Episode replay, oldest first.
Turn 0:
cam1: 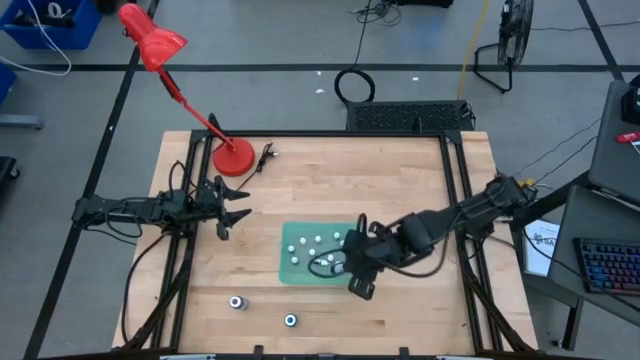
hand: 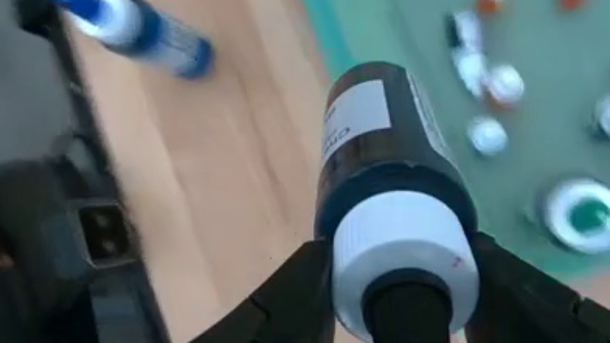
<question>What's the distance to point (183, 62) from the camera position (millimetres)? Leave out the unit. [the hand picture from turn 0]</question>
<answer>325</answer>
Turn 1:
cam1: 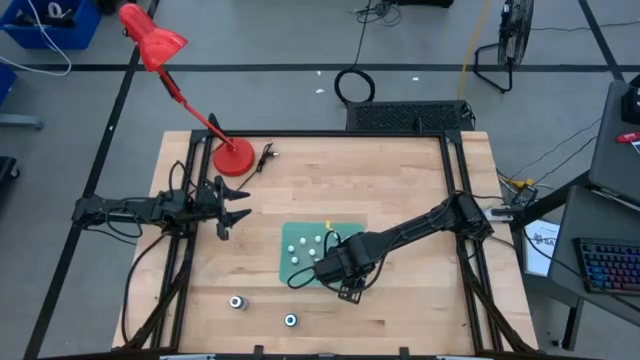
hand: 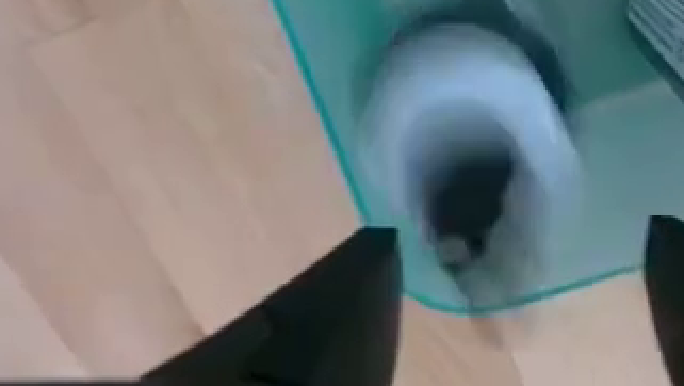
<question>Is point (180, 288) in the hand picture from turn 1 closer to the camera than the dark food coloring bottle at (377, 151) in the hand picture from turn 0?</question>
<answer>no</answer>
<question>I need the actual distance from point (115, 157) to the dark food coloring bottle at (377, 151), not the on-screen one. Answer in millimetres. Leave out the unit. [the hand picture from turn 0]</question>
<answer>302</answer>
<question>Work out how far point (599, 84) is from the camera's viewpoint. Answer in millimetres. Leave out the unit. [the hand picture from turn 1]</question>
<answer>177</answer>
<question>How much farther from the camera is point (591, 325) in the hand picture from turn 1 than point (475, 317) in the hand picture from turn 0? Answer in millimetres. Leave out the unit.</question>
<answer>129</answer>
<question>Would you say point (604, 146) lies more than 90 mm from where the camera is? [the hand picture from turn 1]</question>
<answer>yes</answer>
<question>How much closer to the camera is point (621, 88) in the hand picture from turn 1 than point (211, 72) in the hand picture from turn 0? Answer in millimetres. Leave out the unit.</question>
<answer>170</answer>
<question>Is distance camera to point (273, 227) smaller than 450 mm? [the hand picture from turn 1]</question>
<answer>yes</answer>
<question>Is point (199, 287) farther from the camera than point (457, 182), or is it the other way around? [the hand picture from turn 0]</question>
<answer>point (199, 287)</answer>
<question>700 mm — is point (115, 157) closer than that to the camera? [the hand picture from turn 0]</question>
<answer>yes</answer>
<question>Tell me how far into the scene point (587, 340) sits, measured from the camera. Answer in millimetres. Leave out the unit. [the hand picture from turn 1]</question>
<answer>221</answer>
